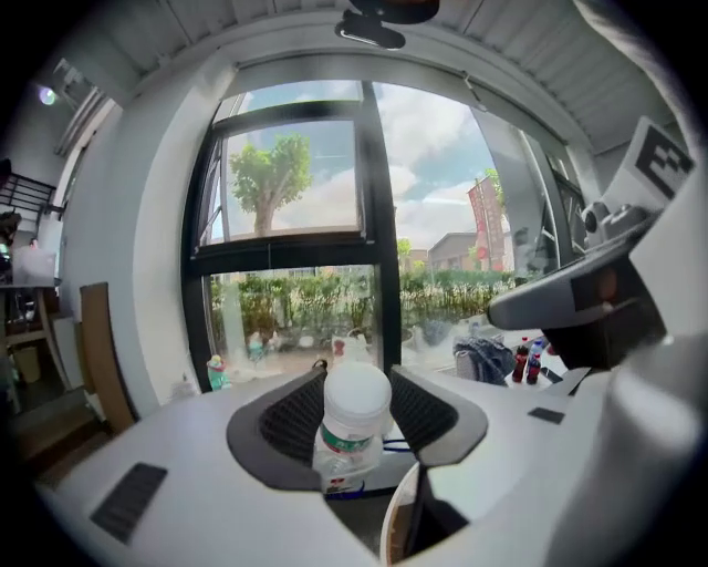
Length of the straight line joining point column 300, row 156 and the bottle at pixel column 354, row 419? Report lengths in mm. Approx. 969 millimeters.
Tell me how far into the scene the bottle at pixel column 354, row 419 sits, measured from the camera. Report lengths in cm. Approx. 7.6 centimeters.
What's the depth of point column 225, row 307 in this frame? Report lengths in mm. Approx. 759 millimeters.
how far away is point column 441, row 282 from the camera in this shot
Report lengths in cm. Approx. 77.7 centimeters.
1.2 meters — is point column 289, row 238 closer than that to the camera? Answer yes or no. Yes.
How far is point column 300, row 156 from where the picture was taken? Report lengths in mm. Approx. 683 millimeters.
